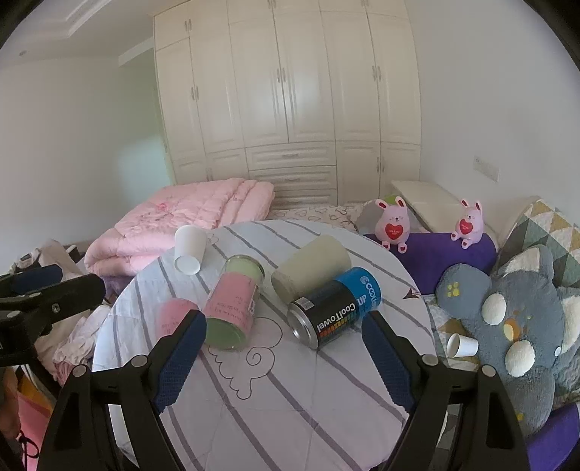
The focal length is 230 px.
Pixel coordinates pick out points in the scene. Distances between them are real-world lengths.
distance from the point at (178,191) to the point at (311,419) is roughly 5 feet
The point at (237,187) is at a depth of 5 feet.
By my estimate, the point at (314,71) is 5 feet from the camera.
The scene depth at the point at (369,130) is 6 feet.
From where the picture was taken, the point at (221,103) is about 6 feet away.
